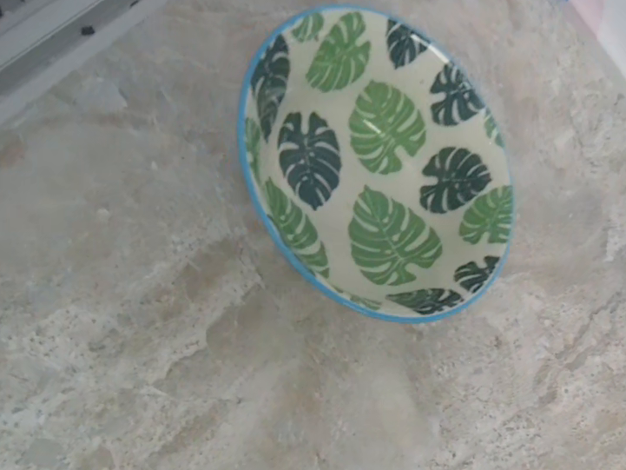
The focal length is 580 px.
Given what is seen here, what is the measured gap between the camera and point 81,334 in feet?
0.740

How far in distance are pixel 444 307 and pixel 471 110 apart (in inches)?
3.61

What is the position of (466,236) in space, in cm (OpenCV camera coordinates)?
(7.0, 0.2, 25.9)

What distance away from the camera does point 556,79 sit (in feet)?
1.238

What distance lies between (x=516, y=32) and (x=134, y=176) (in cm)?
25.1

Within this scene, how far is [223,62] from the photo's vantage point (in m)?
0.287

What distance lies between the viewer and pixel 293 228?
0.258 metres

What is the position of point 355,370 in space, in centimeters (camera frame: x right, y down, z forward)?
(2.0, 5.9, 26.0)

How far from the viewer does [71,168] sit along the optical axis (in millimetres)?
246

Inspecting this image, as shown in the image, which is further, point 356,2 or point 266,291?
point 356,2

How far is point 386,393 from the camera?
0.860 feet

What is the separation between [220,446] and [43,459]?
61 millimetres

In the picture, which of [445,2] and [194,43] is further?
[445,2]

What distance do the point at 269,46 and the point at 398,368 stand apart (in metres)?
0.138

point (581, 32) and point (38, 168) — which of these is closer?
point (38, 168)

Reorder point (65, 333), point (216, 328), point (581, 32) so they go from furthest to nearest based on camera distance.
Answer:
point (581, 32) > point (216, 328) > point (65, 333)

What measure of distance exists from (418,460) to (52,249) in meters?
0.172

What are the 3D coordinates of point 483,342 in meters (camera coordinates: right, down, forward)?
(0.089, 0.053, 0.292)

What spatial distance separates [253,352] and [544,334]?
0.545 ft

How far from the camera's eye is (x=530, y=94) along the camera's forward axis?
1.194 feet

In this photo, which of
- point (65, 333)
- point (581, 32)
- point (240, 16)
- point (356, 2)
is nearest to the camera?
point (65, 333)

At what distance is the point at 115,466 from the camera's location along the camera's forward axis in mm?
214

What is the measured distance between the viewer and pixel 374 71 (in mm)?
270
